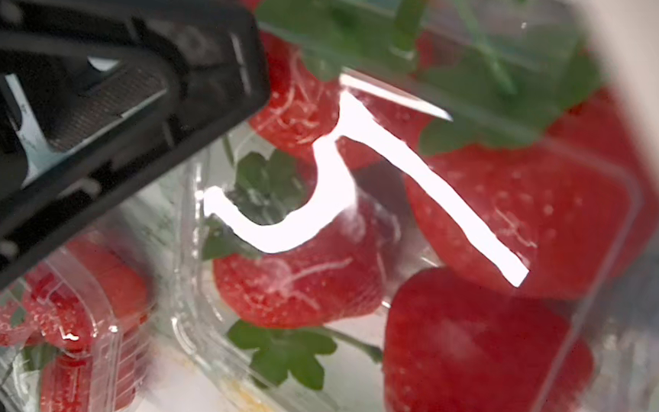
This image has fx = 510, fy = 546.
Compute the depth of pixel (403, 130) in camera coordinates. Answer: about 3.3 in
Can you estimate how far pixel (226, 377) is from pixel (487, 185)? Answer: about 5.2 in
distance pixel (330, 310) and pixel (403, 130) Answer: about 1.6 in
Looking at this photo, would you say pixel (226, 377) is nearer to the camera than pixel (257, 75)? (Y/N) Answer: N
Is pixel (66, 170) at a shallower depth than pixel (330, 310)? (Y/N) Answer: Y
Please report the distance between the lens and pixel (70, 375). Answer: about 7.9 in
